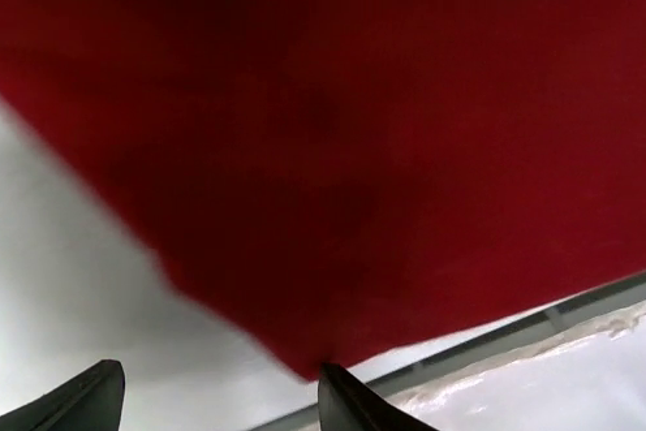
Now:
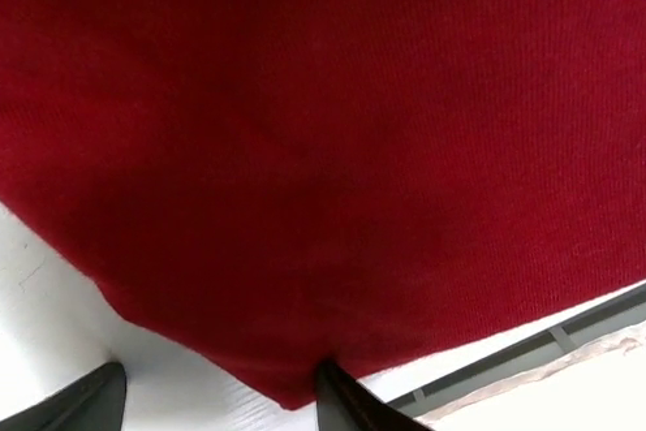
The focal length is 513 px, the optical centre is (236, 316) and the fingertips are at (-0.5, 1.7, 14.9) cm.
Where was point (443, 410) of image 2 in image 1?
[442, 381]
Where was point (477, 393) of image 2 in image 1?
[474, 367]
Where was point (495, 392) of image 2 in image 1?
[491, 366]
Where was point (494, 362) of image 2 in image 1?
[489, 338]
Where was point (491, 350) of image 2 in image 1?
[488, 329]
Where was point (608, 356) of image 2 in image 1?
[598, 336]
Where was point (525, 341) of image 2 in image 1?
[520, 321]
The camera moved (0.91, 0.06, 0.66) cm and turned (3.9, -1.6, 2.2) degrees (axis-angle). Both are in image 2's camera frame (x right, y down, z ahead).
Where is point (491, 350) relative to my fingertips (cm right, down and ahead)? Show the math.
Same point in image 1: (488, 329)
Lens distortion: small
Corrected for the turn = (488, 329) rotated by (-3.9, 1.6, -2.2) degrees = (508, 354)
Disparity in x = 508 - 491 = 17 px
Pixels from centre = 508 - 236 = 272 px
Depth = (focal length × move right - pixels from centre × move ahead) / disparity = (513 × 0.91 - 272 × 0.66) / 17 = (466.83 - 179.52) / 17 = 287.31 / 17 = 16.9 cm
Right of the camera = (x - centre x) × depth / focal length = (491 - 236) × 16.9 / 513 = 8.4 cm
Down from the camera = (y - centre y) × depth / focal length = (350 - 316) × 16.9 / 513 = 1.1 cm
From the fingertips = (right, down, depth) - fingertips = (8.4, 1.1, 16.9) - (-0.5, 1.7, 14.9) = (8.9, -0.6, 2.0) cm
Between the fingers? no
